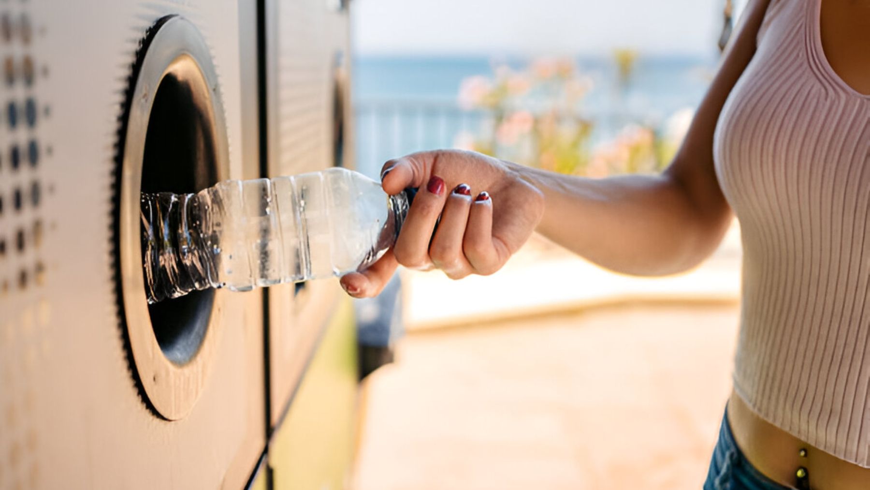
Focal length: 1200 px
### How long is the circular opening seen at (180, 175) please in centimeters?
18.4 cm

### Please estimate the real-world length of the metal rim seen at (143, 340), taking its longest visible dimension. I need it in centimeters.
21.9 cm

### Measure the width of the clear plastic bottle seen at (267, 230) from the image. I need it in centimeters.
6.9 cm

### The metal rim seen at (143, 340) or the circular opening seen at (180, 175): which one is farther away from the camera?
the circular opening

